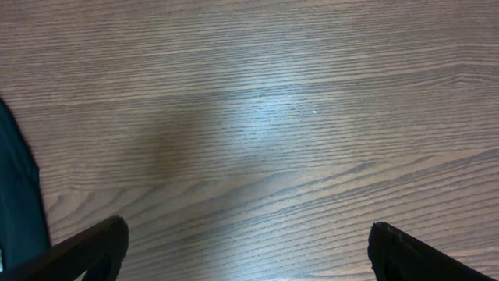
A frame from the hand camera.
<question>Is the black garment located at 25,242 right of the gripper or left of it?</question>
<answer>left</answer>
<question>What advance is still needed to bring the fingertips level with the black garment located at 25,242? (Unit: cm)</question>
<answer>10.9</answer>
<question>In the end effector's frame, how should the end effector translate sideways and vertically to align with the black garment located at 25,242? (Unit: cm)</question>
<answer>left: 22.5, down: 12.9</answer>
